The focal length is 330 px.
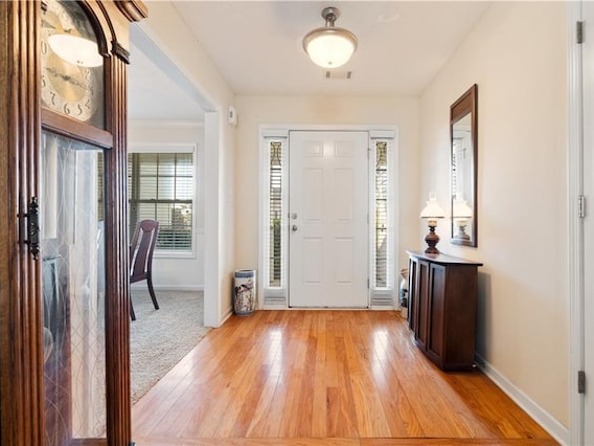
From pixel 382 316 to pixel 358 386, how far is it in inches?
67.3

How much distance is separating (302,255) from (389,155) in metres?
1.63

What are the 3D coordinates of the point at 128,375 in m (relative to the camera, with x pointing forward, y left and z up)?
(1.17, 0.58, -0.53)

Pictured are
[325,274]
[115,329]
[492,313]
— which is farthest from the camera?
[325,274]

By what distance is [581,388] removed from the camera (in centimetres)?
140

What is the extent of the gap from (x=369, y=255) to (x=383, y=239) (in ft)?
0.89

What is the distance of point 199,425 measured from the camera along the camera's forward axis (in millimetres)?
1711

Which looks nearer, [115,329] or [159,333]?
[115,329]

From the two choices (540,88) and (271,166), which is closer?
(540,88)

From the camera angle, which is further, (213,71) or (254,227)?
(254,227)

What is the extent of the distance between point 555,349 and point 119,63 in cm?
227

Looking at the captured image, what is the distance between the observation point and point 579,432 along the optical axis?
140cm

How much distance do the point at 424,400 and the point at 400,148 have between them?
9.44ft

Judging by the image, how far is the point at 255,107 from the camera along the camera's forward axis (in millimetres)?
4002

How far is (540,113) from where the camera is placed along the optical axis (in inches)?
66.9

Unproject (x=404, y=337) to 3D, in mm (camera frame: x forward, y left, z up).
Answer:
(2973, -990, -1053)

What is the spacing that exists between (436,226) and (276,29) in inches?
90.1

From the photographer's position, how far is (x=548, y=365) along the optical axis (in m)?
1.63

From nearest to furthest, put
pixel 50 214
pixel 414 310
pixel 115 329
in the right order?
pixel 50 214
pixel 115 329
pixel 414 310

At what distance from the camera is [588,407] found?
1.37m

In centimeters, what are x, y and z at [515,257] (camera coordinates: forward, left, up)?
(193, -132, -21)

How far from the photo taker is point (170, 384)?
84.5 inches

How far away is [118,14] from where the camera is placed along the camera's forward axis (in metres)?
1.14
